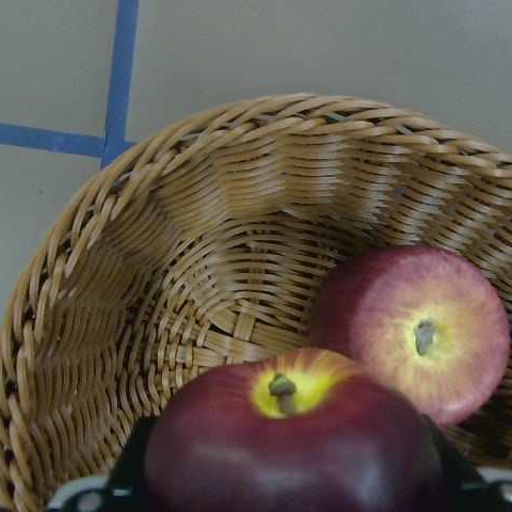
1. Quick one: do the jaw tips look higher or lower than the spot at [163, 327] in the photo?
lower
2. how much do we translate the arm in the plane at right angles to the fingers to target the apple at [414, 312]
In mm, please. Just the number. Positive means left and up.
-51, 35
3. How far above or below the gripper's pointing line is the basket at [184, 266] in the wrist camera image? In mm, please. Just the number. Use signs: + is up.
46
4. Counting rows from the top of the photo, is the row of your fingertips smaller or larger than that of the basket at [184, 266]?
larger
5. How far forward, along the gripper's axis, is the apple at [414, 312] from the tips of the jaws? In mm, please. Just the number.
29
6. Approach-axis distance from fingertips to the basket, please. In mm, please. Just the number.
75
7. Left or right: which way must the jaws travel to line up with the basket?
left
